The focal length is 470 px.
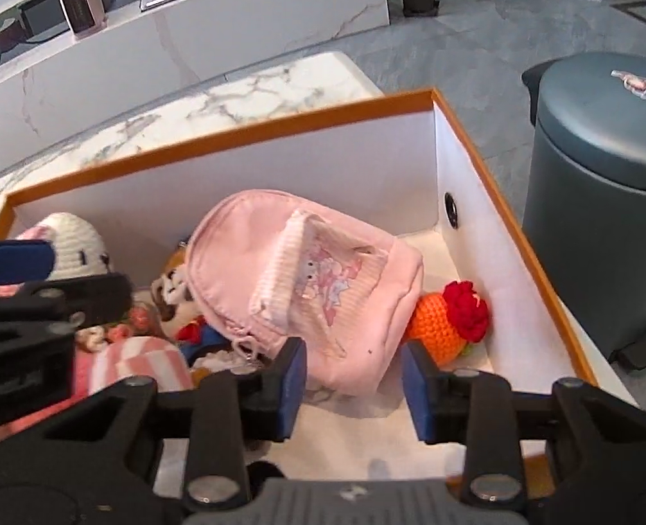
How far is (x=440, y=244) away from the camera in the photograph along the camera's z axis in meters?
0.328

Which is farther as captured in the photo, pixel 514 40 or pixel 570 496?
pixel 514 40

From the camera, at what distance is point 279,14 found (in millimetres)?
1425

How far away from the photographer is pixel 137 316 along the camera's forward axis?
27.7 centimetres

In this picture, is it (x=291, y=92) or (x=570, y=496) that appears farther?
(x=291, y=92)

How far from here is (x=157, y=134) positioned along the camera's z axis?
20.36 inches

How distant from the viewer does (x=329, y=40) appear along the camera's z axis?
1545mm

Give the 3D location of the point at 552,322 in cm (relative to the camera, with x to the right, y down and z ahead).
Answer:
(8.1, 2.2, 15.6)

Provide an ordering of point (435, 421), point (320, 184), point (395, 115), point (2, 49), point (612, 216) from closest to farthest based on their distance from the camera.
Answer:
point (435, 421) < point (395, 115) < point (320, 184) < point (612, 216) < point (2, 49)

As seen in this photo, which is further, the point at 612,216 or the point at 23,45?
the point at 23,45

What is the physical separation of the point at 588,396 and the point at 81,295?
0.150 m

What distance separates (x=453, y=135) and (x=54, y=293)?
0.200 m

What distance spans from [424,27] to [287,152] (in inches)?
58.80

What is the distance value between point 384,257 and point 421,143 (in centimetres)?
8.1

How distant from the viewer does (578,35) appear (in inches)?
53.71

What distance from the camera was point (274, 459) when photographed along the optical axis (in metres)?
0.250

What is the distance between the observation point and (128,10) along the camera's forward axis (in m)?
1.358

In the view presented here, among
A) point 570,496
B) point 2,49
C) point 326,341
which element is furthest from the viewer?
point 2,49

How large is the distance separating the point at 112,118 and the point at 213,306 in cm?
149.0

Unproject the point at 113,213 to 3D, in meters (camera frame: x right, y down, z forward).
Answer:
(-0.136, -0.030, 0.291)

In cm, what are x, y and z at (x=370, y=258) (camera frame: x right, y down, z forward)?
(2.4, -0.2, 25.0)

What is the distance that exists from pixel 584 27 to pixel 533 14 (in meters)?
0.202

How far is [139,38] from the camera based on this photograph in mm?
1324
